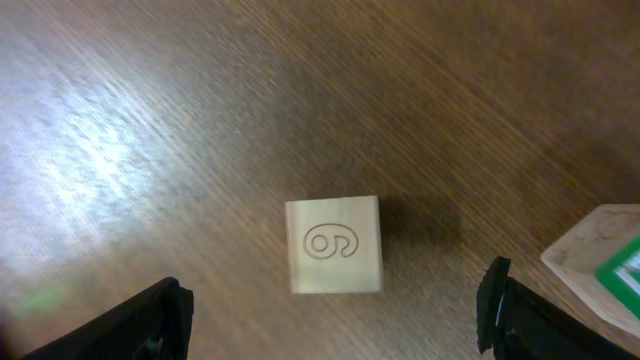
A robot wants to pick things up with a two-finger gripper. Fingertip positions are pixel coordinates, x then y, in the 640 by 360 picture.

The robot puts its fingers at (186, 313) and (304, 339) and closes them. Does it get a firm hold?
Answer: No

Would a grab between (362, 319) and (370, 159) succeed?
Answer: Yes

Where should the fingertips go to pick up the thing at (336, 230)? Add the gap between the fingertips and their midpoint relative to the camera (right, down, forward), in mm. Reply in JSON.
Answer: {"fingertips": [[276, 239], [411, 237]], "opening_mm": 53, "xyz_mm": [10, 23, 128]}

